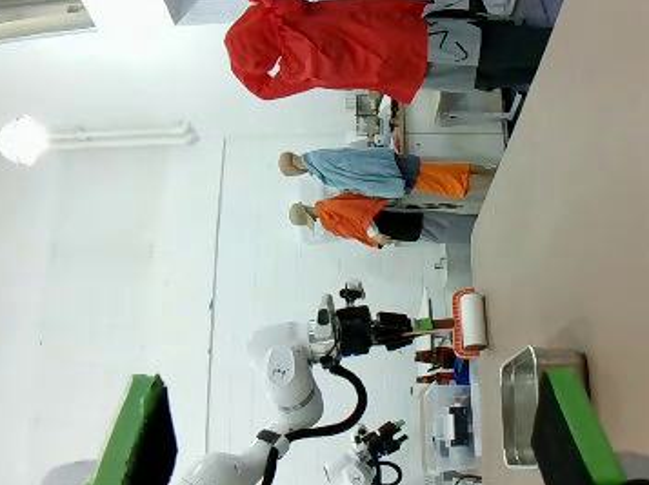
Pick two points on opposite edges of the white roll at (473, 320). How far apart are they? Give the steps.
True size ≈ 10.3 cm
Edges: (473, 293), (473, 347)
Size in the image = 347 - 293 = 54 px
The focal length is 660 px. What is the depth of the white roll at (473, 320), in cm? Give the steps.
Distance = focal length × true size / size in the image = 660 × 10.3 / 54 = 125.9 cm
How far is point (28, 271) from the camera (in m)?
4.680
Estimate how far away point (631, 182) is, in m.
0.519
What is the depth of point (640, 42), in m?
0.487
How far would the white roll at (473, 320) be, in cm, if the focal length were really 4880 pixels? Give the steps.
Distance = focal length × true size / size in the image = 4880 × 10.3 / 54 = 930.8 cm
